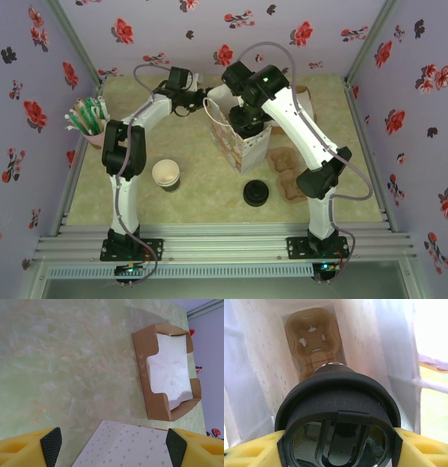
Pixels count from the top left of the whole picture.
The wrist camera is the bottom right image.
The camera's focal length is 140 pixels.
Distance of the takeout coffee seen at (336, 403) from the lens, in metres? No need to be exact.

0.07 metres, roughly.

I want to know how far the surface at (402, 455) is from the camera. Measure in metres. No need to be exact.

0.07 metres or so.

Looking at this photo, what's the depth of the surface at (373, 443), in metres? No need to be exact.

It's roughly 0.09 metres from the lens.

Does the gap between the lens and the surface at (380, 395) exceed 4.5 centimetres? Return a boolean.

True

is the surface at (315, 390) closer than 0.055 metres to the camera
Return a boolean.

False

